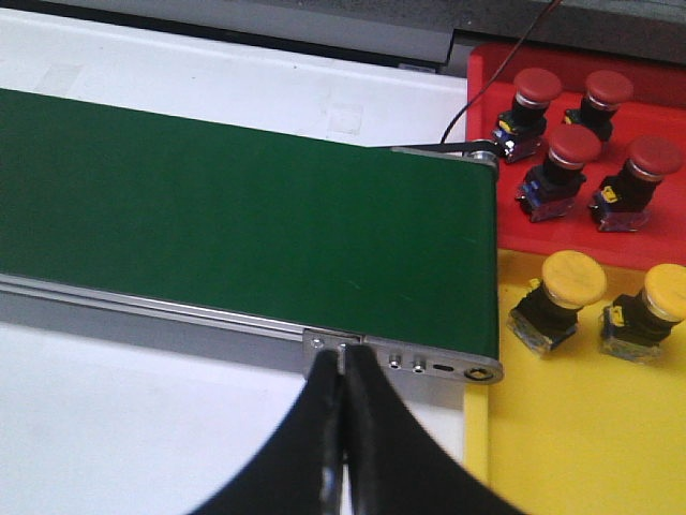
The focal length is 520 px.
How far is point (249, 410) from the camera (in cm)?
33.8
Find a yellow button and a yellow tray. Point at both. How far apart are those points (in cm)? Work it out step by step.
Yellow button: pixel (575, 279), depth ≈ 31.4 cm
Yellow tray: pixel (580, 431), depth ≈ 33.5 cm
Gap across the image ≈ 9.8 cm
Depth gap = 33.5 - 31.4 = 2.1 cm
Distance = √(gap across the image² + depth gap²) = √(9.8² + 2.1²) = 10.0 cm
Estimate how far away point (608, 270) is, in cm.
37.7
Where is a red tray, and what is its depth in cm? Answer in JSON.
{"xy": [656, 112], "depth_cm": 52.4}
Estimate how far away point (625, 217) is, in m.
0.415
